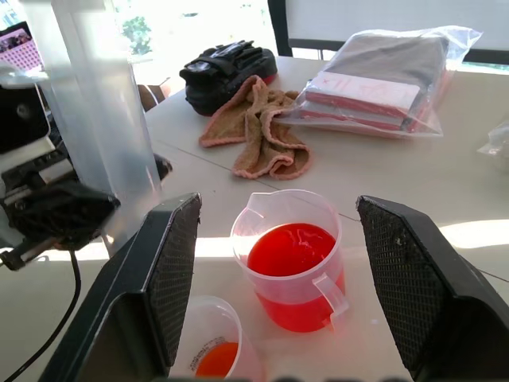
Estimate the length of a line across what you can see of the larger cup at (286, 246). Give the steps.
True span ≈ 13.1 cm
Endpoints: (281, 190), (295, 331)
Span in pixels = √((295 - 281)² + (331 - 190)²) = 142 px
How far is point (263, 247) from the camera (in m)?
0.295
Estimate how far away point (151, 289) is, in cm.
6.0
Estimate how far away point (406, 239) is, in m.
0.071
